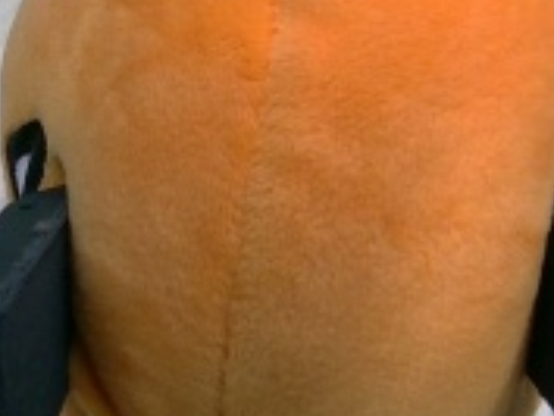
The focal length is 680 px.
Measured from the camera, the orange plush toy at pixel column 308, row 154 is 67 millimeters away.
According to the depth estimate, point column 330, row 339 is 70 millimeters from the camera.
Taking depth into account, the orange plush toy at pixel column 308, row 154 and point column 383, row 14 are 16 millimeters apart.
